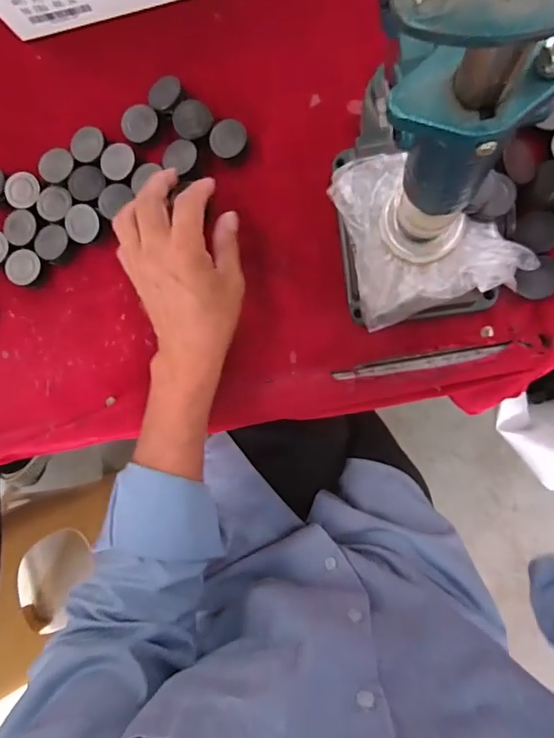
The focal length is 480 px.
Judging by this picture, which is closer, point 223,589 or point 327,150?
point 327,150

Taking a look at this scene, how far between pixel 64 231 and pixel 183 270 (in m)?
0.156

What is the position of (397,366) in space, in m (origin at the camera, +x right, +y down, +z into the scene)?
(0.099, -0.002, 0.395)

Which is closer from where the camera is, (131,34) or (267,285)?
(267,285)

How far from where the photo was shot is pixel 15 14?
0.421 metres

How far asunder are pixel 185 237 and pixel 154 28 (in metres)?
0.253

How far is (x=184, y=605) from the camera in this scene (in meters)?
0.370

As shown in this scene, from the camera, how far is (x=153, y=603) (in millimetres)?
349

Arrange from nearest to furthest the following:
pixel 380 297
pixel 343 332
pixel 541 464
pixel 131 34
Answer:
1. pixel 380 297
2. pixel 343 332
3. pixel 131 34
4. pixel 541 464

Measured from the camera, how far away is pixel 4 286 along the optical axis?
448mm

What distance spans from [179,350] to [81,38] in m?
0.337

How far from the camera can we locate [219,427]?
1.340 feet

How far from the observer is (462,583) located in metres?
0.491

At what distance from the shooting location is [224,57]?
43.4 centimetres

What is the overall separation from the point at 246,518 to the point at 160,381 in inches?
7.42

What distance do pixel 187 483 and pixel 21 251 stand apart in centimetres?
25.8

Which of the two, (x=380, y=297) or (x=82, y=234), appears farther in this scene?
(x=82, y=234)

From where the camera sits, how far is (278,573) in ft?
1.525

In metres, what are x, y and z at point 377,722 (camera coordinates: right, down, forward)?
(0.059, 0.206, 0.279)

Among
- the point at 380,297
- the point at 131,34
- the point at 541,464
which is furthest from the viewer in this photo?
the point at 541,464

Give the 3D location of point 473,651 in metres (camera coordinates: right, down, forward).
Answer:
(0.143, 0.206, 0.349)

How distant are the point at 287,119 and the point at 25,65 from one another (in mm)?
266

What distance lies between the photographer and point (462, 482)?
1037mm
